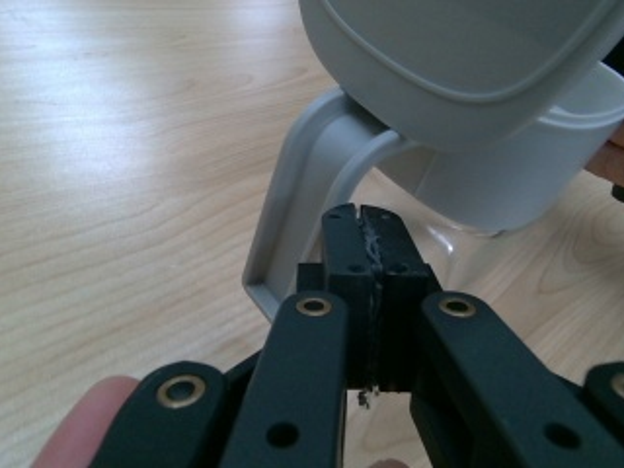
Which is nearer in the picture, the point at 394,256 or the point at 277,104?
the point at 394,256

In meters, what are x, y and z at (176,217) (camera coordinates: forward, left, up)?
(0.185, 0.059, 0.007)

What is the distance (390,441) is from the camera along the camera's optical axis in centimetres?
14.1

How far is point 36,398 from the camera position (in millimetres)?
124

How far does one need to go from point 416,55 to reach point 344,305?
0.054 metres

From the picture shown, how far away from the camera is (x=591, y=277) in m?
0.230

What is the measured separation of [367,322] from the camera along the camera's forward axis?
8.0 cm

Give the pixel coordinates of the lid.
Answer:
[459, 49]

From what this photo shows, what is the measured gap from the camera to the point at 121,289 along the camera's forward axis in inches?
6.10

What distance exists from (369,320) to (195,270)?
105 mm

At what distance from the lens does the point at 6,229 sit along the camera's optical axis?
160mm

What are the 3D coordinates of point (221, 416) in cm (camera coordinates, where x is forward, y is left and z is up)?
(5.9, 1.3, -2.5)

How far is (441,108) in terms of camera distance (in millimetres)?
90

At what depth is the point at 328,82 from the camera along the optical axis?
0.313 meters

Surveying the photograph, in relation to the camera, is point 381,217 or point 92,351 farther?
point 92,351

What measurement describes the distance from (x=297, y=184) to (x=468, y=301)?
6.9cm

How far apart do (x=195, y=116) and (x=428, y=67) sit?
0.595ft

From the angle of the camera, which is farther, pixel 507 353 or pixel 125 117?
pixel 125 117
